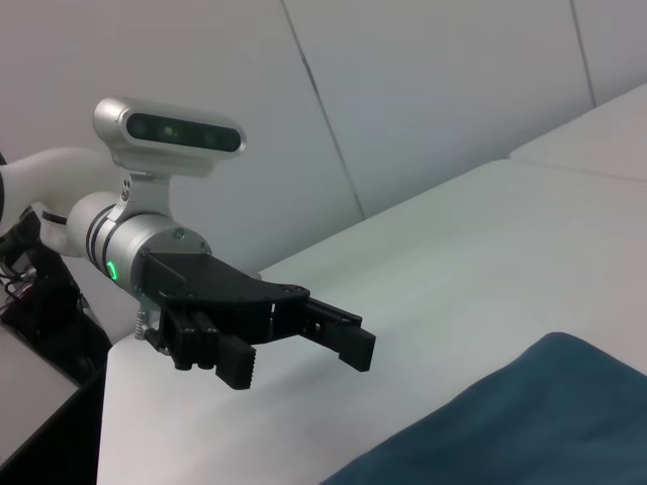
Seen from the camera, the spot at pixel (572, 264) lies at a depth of 0.522 meters.
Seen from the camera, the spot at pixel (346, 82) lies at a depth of 0.869 meters.
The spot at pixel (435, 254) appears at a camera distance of 0.659 meters.
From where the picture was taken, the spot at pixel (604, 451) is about 0.328 meters away.
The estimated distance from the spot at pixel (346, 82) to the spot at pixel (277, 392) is 0.499 meters.
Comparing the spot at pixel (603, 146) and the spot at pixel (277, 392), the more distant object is the spot at pixel (603, 146).
